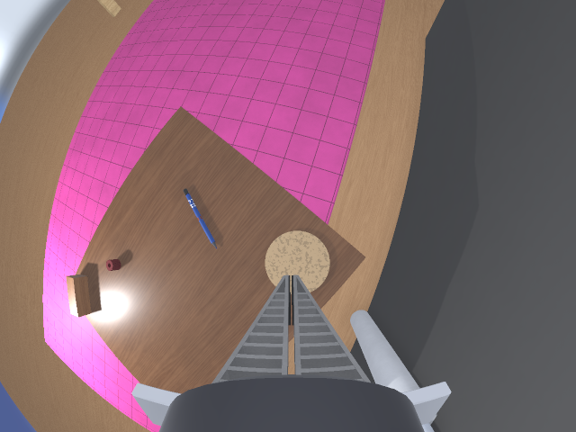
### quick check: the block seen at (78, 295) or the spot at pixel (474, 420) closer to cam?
The spot at pixel (474, 420)

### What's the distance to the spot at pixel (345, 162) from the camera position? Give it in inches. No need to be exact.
14 in

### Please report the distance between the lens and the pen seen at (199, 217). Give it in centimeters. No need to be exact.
36 cm

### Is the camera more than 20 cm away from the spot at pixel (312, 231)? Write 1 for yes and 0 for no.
1

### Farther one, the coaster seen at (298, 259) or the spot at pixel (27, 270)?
The spot at pixel (27, 270)

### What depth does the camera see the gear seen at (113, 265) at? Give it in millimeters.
362 mm

